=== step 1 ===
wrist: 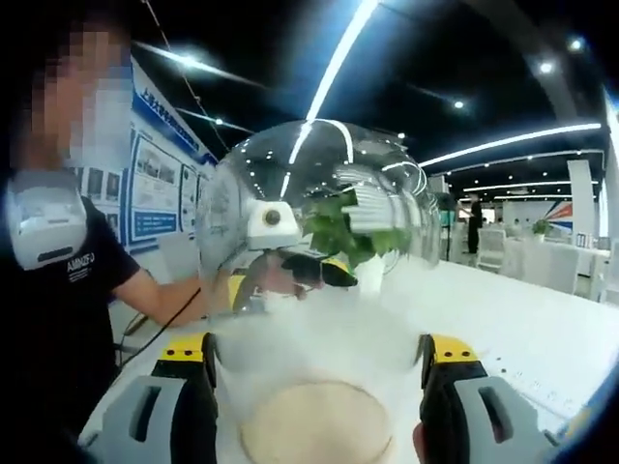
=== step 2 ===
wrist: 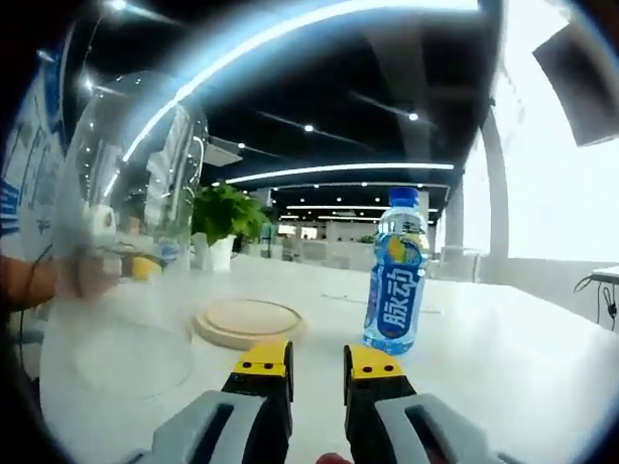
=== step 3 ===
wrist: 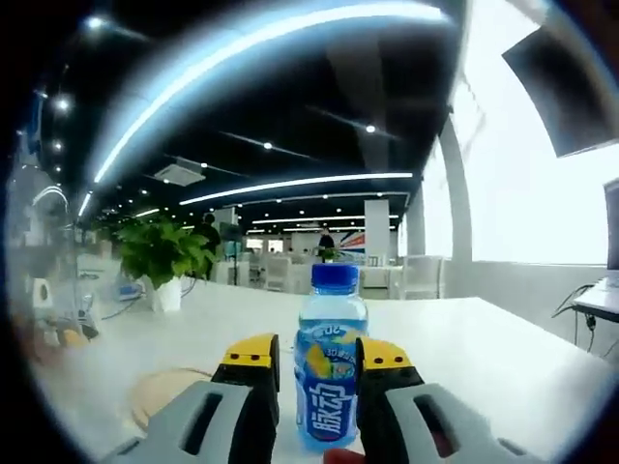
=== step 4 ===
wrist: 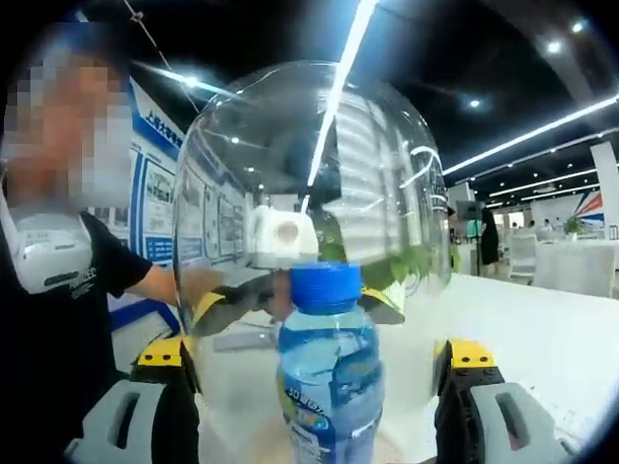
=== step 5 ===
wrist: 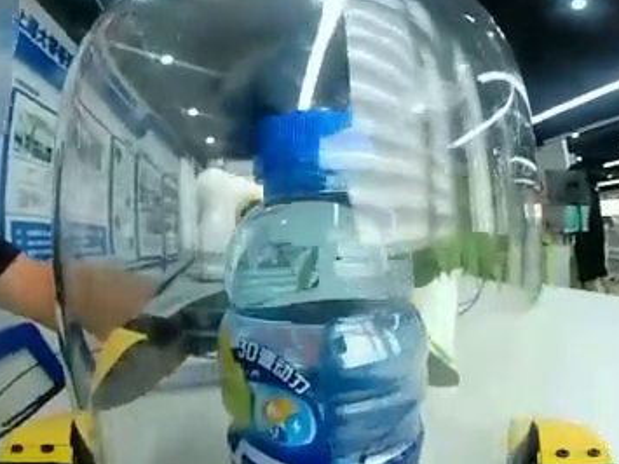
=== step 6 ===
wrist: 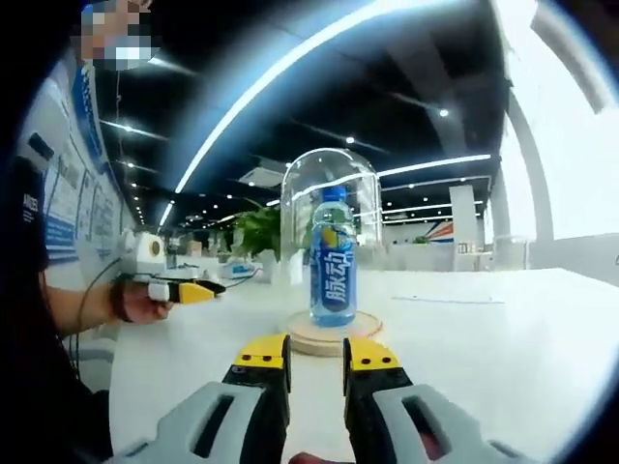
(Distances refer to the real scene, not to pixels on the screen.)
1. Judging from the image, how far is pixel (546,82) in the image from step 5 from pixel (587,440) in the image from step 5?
4.30m
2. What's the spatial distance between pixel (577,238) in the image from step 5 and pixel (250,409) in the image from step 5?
3.95m
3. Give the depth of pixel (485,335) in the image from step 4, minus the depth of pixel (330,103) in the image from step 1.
-2.38m
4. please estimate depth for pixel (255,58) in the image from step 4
1.69m
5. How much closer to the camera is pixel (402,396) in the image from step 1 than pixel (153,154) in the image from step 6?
2.64m
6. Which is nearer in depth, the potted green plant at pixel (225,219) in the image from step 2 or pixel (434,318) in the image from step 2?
pixel (434,318) in the image from step 2
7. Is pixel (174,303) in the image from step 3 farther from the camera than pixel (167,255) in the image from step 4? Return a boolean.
false
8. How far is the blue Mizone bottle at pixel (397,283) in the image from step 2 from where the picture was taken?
0.22m
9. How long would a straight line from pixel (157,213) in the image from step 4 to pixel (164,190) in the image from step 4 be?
0.30m
